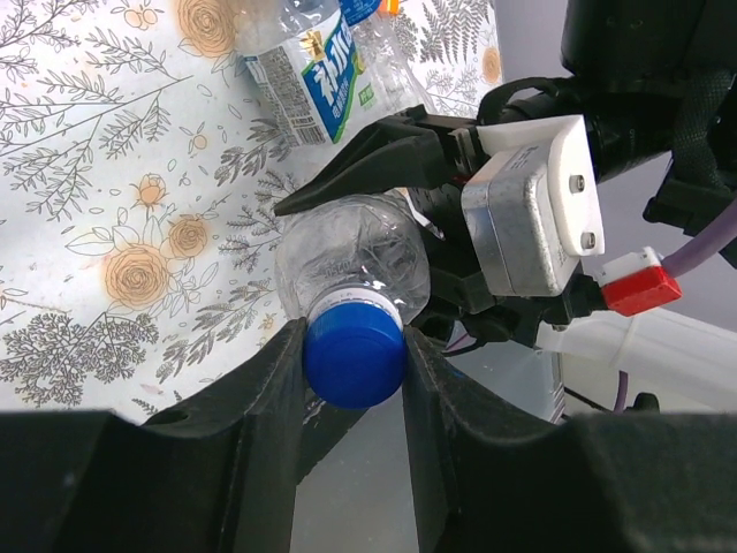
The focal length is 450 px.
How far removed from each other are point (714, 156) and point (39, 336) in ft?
1.15

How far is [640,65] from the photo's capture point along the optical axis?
0.18 meters

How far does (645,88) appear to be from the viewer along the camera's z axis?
19.0 centimetres

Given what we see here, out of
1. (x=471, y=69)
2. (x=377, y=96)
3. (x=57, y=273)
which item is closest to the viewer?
(x=57, y=273)

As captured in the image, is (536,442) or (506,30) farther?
(506,30)

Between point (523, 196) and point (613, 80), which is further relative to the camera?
point (613, 80)

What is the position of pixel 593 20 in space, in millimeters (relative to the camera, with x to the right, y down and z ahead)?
(94, -104, 179)

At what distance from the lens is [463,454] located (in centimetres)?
6.1

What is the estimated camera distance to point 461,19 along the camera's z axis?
0.48 meters

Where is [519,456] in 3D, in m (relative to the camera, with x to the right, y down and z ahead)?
(0.016, 0.017, 0.044)

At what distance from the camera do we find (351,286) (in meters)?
0.15

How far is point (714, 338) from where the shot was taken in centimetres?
34.3

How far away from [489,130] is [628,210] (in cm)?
54.6

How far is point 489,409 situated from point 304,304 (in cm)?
10.3

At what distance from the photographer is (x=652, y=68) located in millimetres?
183

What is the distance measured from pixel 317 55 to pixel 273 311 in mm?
193

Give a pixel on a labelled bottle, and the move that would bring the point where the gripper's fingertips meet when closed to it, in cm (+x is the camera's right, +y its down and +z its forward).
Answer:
(317,69), offset (-2.5, -15.1, 13.4)

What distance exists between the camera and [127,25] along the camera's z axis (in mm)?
260
